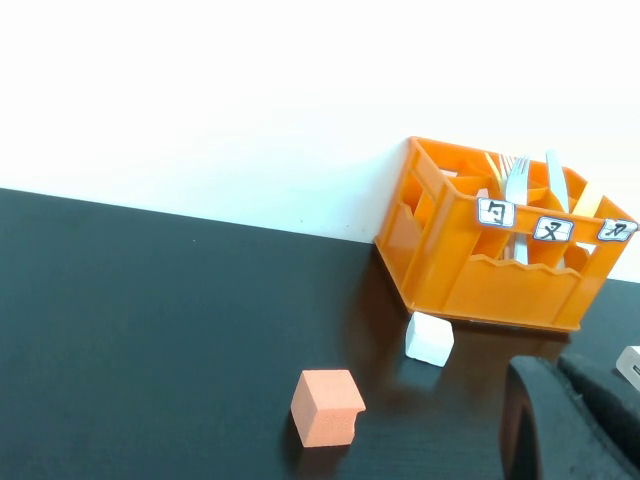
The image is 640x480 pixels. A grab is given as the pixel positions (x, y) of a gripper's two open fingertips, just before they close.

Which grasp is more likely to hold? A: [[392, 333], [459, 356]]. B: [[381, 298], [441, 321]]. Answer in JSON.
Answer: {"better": "A", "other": "misses"}

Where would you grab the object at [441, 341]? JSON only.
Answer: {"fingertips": [[394, 336], [457, 355]]}

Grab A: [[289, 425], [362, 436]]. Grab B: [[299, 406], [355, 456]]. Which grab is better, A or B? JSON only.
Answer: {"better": "A", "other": "finger_hits_object"}

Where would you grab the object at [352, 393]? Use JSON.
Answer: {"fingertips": [[283, 419], [359, 415]]}

